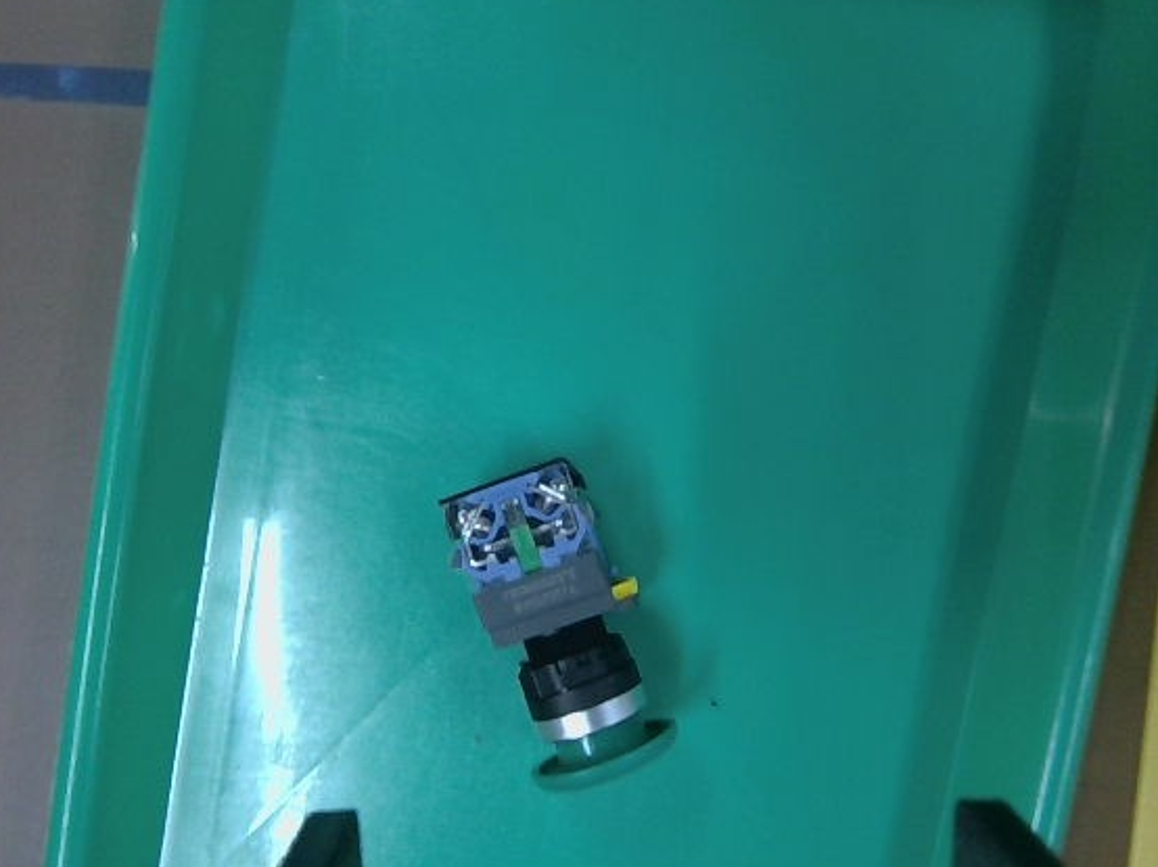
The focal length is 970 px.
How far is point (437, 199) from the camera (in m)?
0.258
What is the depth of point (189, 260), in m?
0.249
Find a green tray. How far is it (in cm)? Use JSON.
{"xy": [809, 255], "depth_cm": 25.4}
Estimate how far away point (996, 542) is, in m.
0.255
